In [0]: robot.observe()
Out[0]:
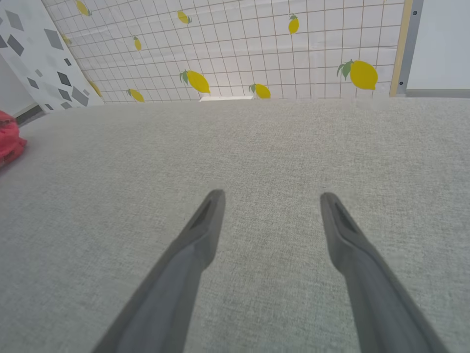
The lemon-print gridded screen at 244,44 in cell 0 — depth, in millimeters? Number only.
777
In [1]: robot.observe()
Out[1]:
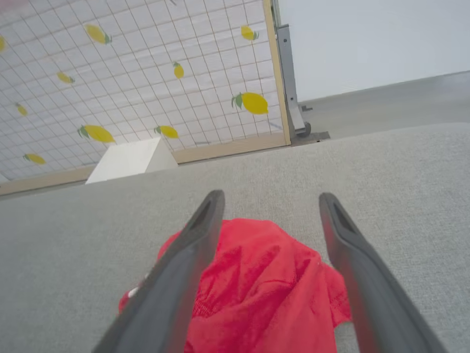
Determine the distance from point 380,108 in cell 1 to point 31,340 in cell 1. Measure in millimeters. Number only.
1163
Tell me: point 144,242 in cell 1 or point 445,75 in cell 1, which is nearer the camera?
point 144,242 in cell 1
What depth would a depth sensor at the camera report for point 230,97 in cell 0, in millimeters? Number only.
930
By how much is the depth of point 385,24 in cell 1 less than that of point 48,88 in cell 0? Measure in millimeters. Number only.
580
